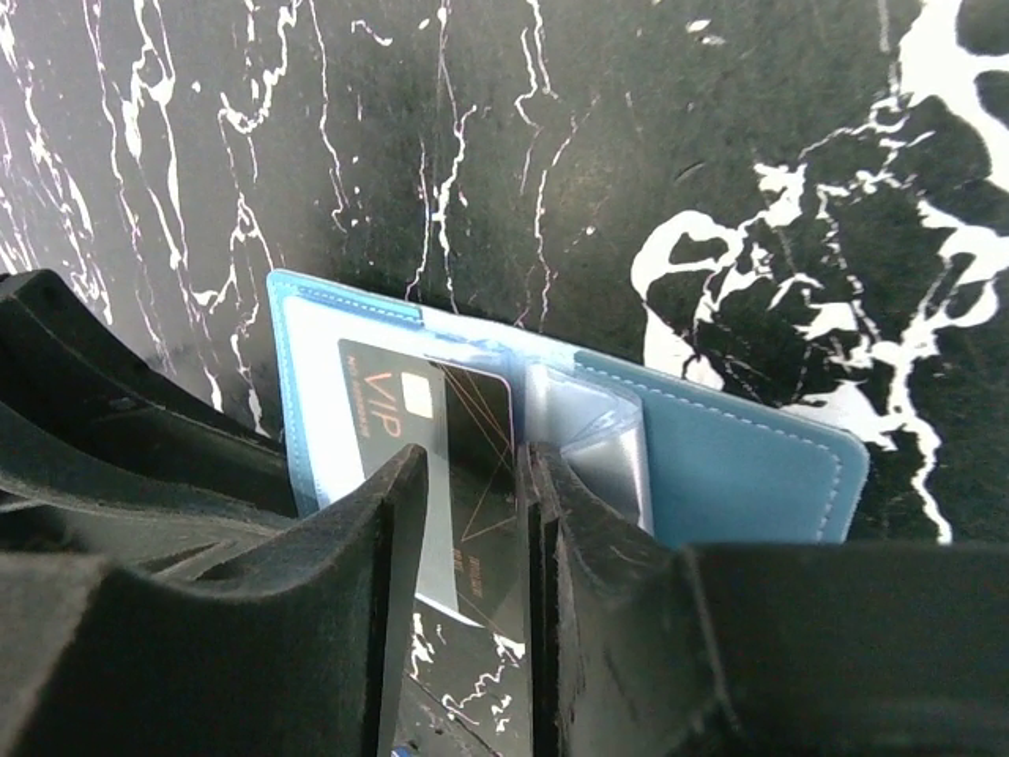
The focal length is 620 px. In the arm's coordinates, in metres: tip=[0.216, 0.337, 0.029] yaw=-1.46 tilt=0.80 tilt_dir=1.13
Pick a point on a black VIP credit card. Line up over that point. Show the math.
Black VIP credit card: at (446, 409)
Where the gripper would land: (482, 447)
Gap right in the picture ~ -0.011 m
Gap up in the picture ~ 0.006 m
Picture right, in the arm's axes = (cos(yaw), sin(yaw)) = (cos(-1.46), sin(-1.46)) = (0.111, -0.994)
Picture up, in the arm's axes = (-sin(yaw), cos(yaw)) = (0.994, 0.111)
Move = gap right * picture right + gap up * picture up = -0.011 * (0.111, -0.994) + 0.006 * (0.994, 0.111) = (0.005, 0.012) m
Target = tip + move = (0.216, 0.337) + (0.005, 0.012) = (0.221, 0.349) m
Length of the move = sqrt(0.005**2 + 0.012**2) = 0.013 m
Lined up already (within 0.02 m)? 0.013 < 0.02, so yes
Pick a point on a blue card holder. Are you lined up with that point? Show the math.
Blue card holder: at (741, 472)
Where the gripper would land: (482, 447)
Gap right in the picture ~ 0.058 m
Gap up in the picture ~ 0.016 m (as if seen from straight overhead; perspective puts the point's pixel below the landing spot)
Picture right, in the arm's axes = (cos(yaw), sin(yaw)) = (cos(-1.46), sin(-1.46)) = (0.111, -0.994)
Picture up, in the arm's axes = (-sin(yaw), cos(yaw)) = (0.994, 0.111)
Move = gap right * picture right + gap up * picture up = 0.058 * (0.111, -0.994) + 0.016 * (0.994, 0.111) = (0.022, -0.056) m
Target = tip + move = (0.216, 0.337) + (0.022, -0.056) = (0.238, 0.281) m
Length of the move = sqrt(0.022**2 + (-0.056)**2) = 0.060 m
Lined up (within 0.02 m)? 0.060 >= 0.02, so no
